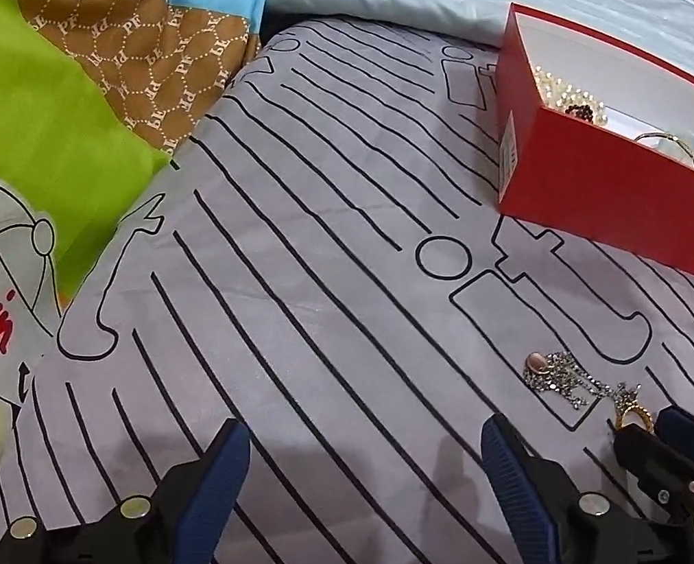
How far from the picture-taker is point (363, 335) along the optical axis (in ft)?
0.53

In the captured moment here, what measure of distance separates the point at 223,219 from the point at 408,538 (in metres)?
0.15

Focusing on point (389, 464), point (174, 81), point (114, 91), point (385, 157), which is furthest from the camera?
point (174, 81)

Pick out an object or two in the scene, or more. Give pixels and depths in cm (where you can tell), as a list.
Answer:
- ring [633, 409]
- red box [637, 208]: 17.1 cm
- tangled chain [561, 377]

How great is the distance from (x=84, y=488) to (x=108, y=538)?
0.09 meters

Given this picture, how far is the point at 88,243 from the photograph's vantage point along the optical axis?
0.21 m

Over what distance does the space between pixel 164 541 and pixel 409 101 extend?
0.27 m

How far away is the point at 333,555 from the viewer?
116 mm

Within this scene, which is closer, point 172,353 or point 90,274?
point 172,353

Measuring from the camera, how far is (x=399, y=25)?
341mm

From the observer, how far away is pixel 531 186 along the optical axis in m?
0.18

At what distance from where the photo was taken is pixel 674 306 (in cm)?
17.6

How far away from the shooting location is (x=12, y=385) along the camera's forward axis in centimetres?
15.4

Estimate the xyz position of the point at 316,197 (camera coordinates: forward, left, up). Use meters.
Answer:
(0.201, 0.015, 0.041)

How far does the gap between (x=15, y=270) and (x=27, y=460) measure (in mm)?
92

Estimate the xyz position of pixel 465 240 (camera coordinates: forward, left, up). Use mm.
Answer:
(191, -55, 20)

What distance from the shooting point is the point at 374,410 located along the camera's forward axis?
0.14m

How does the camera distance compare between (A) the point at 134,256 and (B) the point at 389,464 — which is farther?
(A) the point at 134,256
